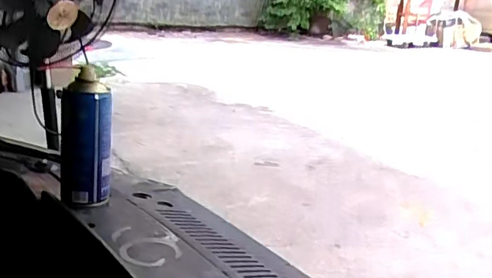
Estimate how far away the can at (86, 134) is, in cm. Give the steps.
Endpoints: (86, 64), (86, 205)
Physical size: about 18.9 cm
Size in pixels = 205 - 64 = 141 px
Focal length: about 480 px
Distance from the camera = focal length * physical size / size in pixels = 480 * 18.9 / 141 = 64.3 cm
